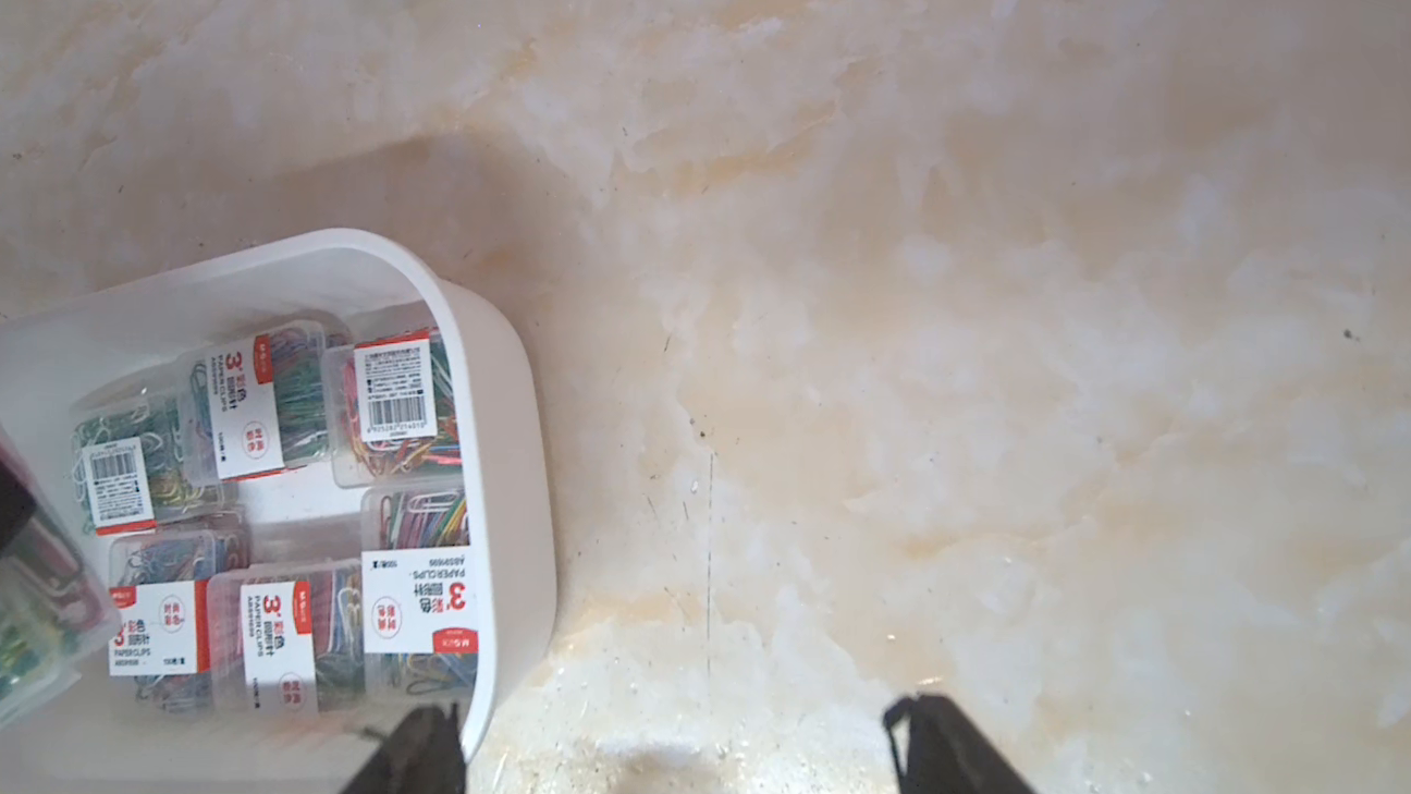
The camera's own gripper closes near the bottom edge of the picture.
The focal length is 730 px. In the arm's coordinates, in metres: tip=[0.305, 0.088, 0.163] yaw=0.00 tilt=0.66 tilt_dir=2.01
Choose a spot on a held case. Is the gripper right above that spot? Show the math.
Held case: pixel (15, 657)
Spot straight below the gripper: (820, 573)
Offset right in the image ≈ -0.165 m
Offset up in the image ≈ -0.008 m
Image right, in the arm's axes = (cos(yaw), sin(yaw)) = (cos(0.00), sin(0.00)) = (1.000, 0.000)
Image up, in the arm's axes = (-sin(yaw), cos(yaw)) = (0.000, 1.000)
Move = offset right × image right + offset up × image up = -0.165 × (1.000, 0.000) + (-0.008) × (0.000, 1.000) = (-0.165, -0.008) m
Goal = tip + move = (0.305, 0.088) + (-0.165, -0.008) = (0.140, 0.080) m
Distance to move = √((-0.165)² + (-0.008)²) = 0.165 m
Lined up (within 0.02 m)? 0.165 ≥ 0.02, so no
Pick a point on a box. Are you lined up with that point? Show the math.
Box: pixel (518, 474)
Spot straight below the gripper: (820, 573)
Offset right in the image ≈ -0.090 m
Offset up in the image ≈ 0.029 m
Image right, in the arm's axes = (cos(yaw), sin(yaw)) = (cos(0.00), sin(0.00)) = (1.000, 0.000)
Image up, in the arm's axes = (-sin(yaw), cos(yaw)) = (0.000, 1.000)
Move = offset right × image right + offset up × image up = -0.090 × (1.000, 0.000) + 0.029 × (0.000, 1.000) = (-0.090, 0.029) m
Goal = tip + move = (0.305, 0.088) + (-0.090, 0.029) = (0.215, 0.117) m
Distance to move = √((-0.090)² + 0.029²) = 0.095 m
Lined up (within 0.02 m)? 0.095 ≥ 0.02, so no
